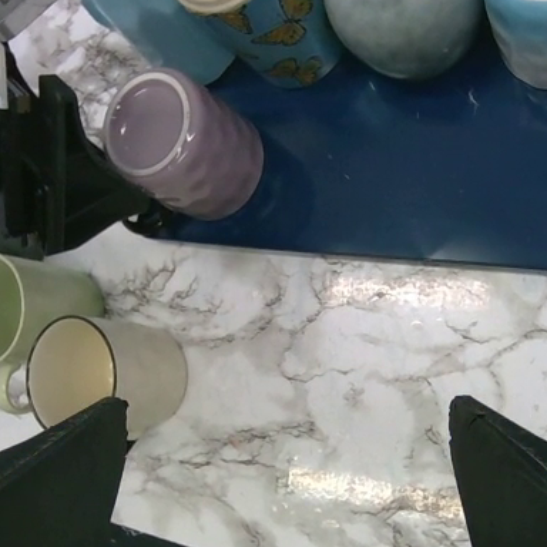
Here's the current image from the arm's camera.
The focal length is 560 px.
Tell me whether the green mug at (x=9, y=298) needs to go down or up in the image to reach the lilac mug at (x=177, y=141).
up
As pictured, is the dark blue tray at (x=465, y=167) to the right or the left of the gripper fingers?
right
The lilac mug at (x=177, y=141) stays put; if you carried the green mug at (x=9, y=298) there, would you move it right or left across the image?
right
